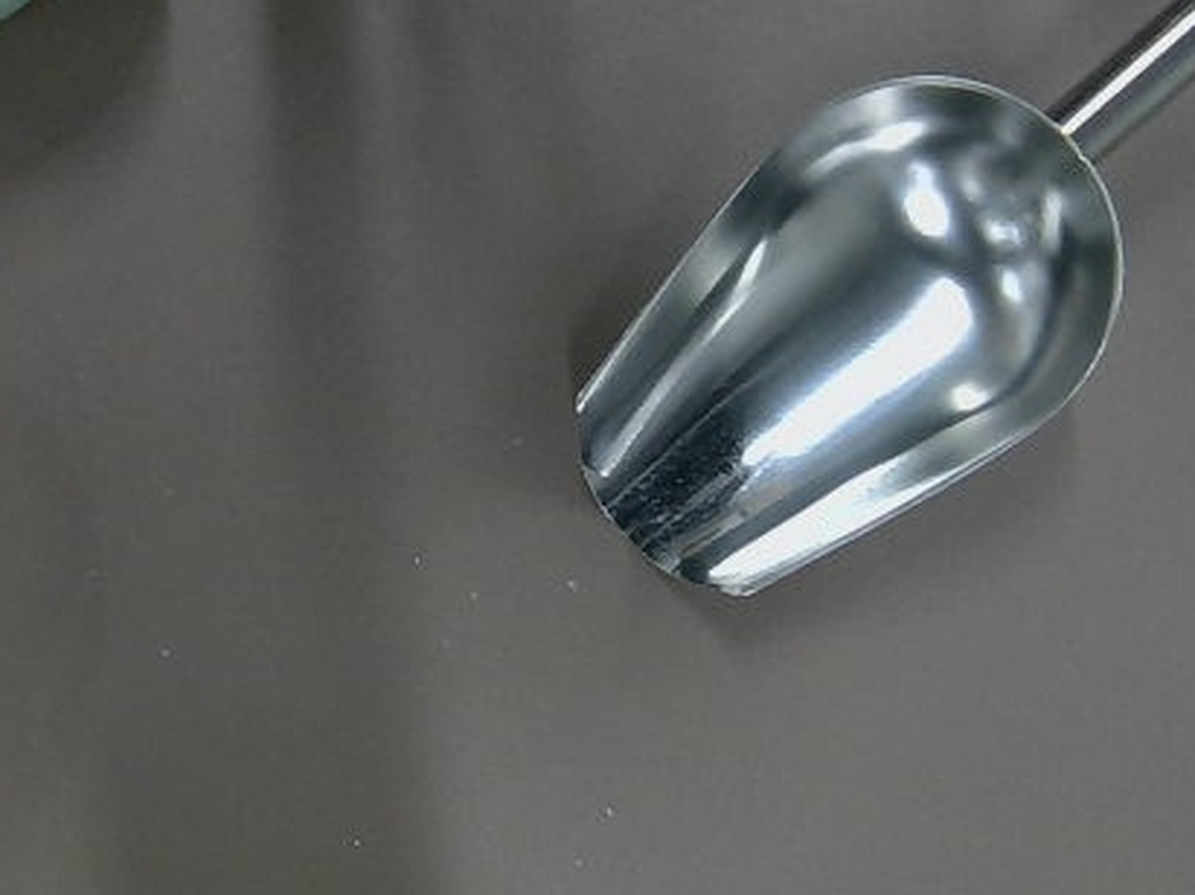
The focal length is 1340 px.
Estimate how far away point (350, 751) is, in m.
0.374
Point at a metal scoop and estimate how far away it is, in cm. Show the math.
Position in the image: (896, 297)
Opposite edges: (885, 84), (1108, 321)
Size in the image = √((1108 - 885)² + (321 - 84)²) = 325 px
True size ≈ 8.3 cm
Distance = focal length × true size / size in the image = 1340 × 8.3 / 325 = 34.2 cm
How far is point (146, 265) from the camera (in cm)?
38.3
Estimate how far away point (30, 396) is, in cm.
38.3
